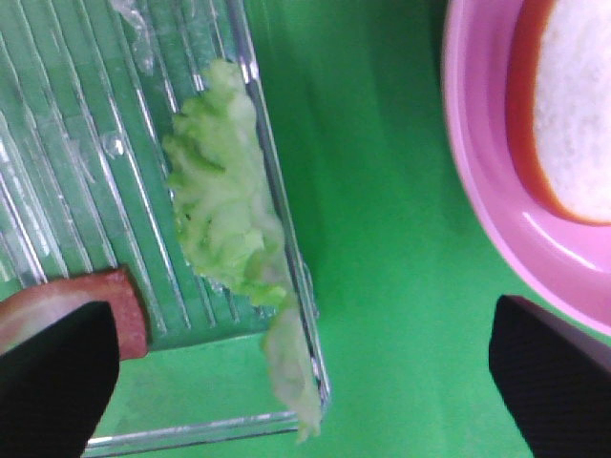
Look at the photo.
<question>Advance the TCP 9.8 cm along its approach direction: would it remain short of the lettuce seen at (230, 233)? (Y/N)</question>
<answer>N</answer>
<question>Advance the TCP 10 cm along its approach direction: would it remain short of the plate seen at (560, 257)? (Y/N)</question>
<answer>N</answer>
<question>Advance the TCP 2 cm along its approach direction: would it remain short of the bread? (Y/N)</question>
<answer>Y</answer>
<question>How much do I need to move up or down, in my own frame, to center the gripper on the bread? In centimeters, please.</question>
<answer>up 5.8</answer>
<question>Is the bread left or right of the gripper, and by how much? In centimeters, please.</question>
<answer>right 8.0</answer>
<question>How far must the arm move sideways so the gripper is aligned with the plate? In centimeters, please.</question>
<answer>right 9.6</answer>
